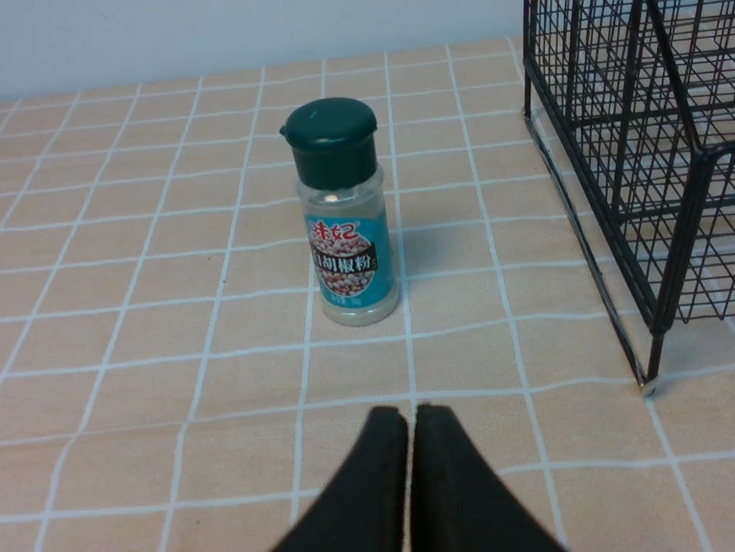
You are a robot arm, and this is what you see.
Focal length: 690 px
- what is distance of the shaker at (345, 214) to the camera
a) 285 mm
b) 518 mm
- a
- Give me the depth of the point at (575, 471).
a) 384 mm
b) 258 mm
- b
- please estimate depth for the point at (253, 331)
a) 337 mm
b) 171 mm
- a
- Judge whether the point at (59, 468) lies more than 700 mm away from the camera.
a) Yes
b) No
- b
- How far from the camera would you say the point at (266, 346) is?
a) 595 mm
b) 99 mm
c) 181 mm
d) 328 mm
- d
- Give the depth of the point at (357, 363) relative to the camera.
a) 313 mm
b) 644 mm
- a
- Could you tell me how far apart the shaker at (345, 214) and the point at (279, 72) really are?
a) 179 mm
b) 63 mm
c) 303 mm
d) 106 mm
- c
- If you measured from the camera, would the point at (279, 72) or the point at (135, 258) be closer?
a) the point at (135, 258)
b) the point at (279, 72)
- a
